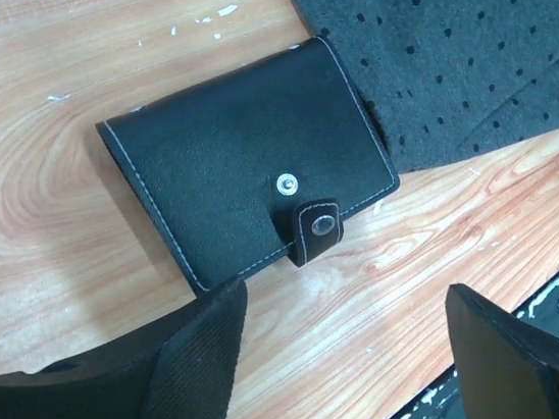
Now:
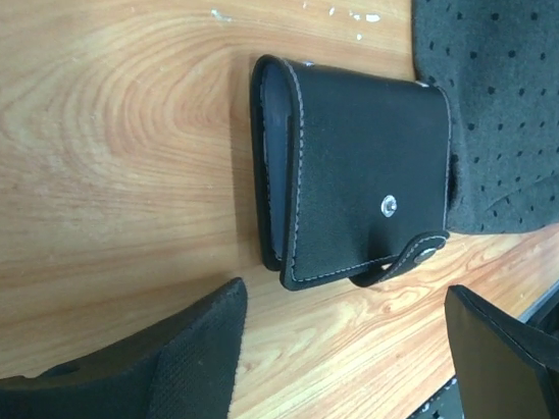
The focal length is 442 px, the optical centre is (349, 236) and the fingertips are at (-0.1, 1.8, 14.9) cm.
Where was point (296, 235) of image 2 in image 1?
[183, 255]
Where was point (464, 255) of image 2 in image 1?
[478, 180]
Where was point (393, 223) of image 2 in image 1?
[300, 198]
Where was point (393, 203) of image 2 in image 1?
[290, 180]
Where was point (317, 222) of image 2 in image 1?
[201, 237]
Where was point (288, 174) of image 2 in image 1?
[147, 211]
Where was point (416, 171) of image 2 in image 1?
[313, 139]
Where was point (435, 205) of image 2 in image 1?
[360, 159]
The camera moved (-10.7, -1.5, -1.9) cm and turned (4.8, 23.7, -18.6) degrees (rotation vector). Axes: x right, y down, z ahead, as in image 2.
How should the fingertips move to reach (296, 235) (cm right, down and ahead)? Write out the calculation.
Match in image 1: (183, 255)
Lens distortion: small
Without the rotation = (183, 255) rotated by (-4.8, -23.7, 18.6) degrees = (-82, 197)
Disparity in x = -82 − 296 = -378 px
Pixels from centre = -82 − 349 = -431 px
Depth = (focal length × move right − pixels from centre × move ahead) / disparity = (442 × (-10.7) − (-431) × (-1.9)) / (-378) = (-4729.4 − 818.9) / (-378) = -5548.3 / (-378) = 14.7 cm
Right of the camera = (x − centre x) × depth / focal length = (296 − 349) × 14.7 / 442 = -1.8 cm
Down from the camera = (y − centre y) × depth / focal length = (235 − 236) × 14.7 / 442 = 0.0 cm
From the fingertips = (right, down, depth) − fingertips = (-1.8, 0.0, 14.7) − (-0.1, 1.8, 14.9) = (-1.7, -1.8, -0.2) cm
Would the fingertips close on that exact spot? maybe
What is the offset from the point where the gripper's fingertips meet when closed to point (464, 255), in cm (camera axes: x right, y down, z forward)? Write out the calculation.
Match in image 1: (478, 180)
Lens distortion: small
Without the rotation = (478, 180) rotated by (-4.8, -23.7, 18.6) degrees = (299, 232)
Disparity in x = 299 − 464 = -165 px
Pixels from centre = 299 − 349 = -50 px
Depth = (focal length × move right − pixels from centre × move ahead) / disparity = (442 × (-10.7) − (-50) × (-1.9)) / (-165) = (-4729.4 − 95) / (-165) = -4824.4 / (-165) = 29.2 cm
Right of the camera = (x − centre x) × depth / focal length = (464 − 349) × 29.2 / 442 = 7.6 cm
Down from the camera = (y − centre y) × depth / focal length = (255 − 236) × 29.2 / 442 = 1.3 cm
From the fingertips = (right, down, depth) − fingertips = (7.6, 1.3, 29.2) − (-0.1, 1.8, 14.9) = (7.7, -0.5, 14.3) cm
Would the fingertips close on that exact spot? no
